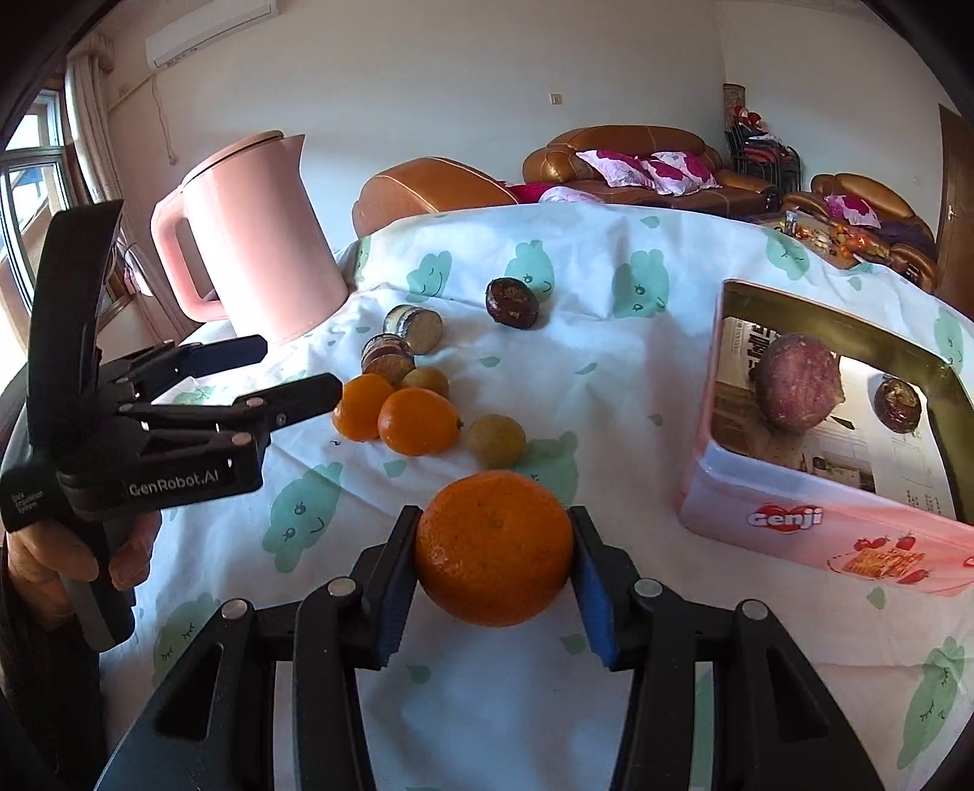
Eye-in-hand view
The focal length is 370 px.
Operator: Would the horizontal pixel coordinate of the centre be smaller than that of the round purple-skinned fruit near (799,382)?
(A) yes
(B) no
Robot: A
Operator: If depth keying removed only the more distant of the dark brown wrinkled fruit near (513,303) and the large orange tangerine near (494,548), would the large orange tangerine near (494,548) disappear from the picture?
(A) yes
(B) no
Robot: B
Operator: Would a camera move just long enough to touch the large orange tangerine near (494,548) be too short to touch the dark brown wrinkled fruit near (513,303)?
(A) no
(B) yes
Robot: B
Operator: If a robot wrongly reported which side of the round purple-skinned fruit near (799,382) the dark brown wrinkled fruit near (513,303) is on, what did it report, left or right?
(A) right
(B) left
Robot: A
